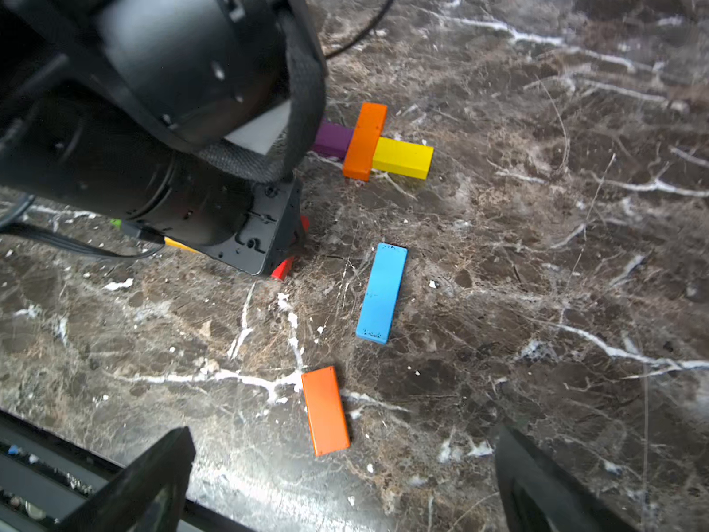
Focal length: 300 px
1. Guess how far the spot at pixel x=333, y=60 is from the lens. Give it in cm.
39.6 cm
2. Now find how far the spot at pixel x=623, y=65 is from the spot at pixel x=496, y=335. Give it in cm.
34.5 cm
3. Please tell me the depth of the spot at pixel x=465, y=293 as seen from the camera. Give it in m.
0.288 m
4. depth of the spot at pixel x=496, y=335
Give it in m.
0.274 m
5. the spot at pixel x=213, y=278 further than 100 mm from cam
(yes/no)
yes
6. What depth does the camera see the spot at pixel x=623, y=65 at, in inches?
14.5 in
